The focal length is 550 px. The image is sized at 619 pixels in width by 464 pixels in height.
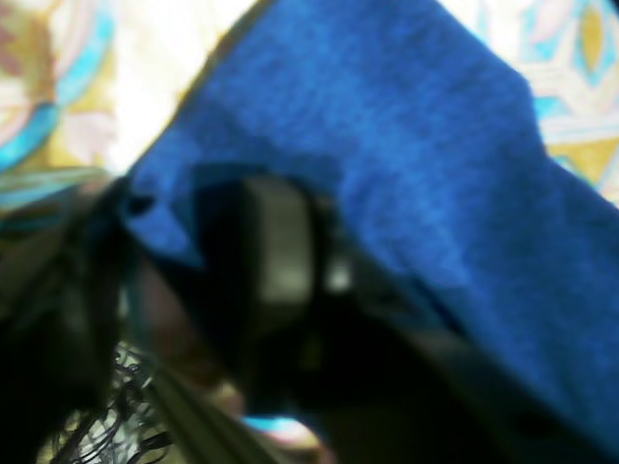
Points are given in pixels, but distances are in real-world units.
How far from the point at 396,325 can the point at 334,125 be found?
0.179 feet

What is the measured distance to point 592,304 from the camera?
0.175 metres

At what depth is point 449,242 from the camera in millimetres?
139

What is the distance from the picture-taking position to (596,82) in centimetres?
17.7

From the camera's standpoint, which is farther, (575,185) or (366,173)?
(575,185)

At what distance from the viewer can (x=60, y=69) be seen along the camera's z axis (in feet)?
0.346

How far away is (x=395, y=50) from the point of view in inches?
5.14

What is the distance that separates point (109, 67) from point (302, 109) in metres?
0.041

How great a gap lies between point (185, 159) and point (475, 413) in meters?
0.073

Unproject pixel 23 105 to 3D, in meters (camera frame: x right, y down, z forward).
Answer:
(-0.057, -0.026, 0.102)

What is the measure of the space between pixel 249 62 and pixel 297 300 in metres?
0.057

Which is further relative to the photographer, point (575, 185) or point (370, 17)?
point (575, 185)

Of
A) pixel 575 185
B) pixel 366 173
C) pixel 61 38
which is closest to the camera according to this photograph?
pixel 61 38

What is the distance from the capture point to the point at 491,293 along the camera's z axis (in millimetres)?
149

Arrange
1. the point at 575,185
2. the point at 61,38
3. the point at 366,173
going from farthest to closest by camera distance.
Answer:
the point at 575,185, the point at 366,173, the point at 61,38

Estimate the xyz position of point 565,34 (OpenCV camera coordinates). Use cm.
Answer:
(6.9, -5.5, 17.1)

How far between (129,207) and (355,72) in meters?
0.058

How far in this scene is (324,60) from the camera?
0.123 metres

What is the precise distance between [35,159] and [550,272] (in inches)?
5.28

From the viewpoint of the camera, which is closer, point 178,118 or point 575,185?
point 178,118

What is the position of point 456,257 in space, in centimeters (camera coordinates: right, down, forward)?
(3.4, 0.6, 14.0)

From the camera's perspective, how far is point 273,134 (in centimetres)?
11.6

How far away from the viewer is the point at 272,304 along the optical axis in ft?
0.289
